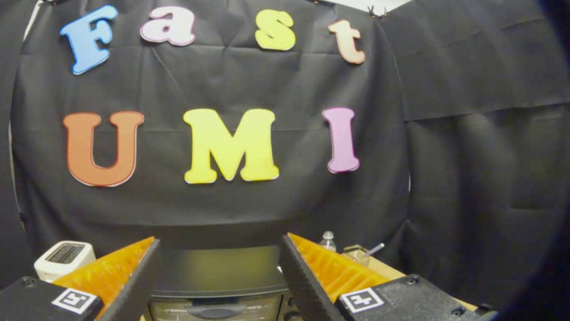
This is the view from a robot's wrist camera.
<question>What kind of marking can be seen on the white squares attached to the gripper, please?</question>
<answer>Black, blocky marker patterns</answer>
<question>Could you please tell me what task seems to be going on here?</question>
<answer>The gripper is open and empty and seems to be facing a dark appliance-like object, but the exact task isn't clear.</answer>
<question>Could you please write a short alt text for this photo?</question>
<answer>A two-fingered gripper faces a black cloth backdrop decorated with colourful letters.</answer>
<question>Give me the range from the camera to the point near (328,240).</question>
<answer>It's 65.9cm away.</answer>
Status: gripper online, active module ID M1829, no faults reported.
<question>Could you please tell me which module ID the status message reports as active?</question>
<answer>The active module ID is M1829.</answer>
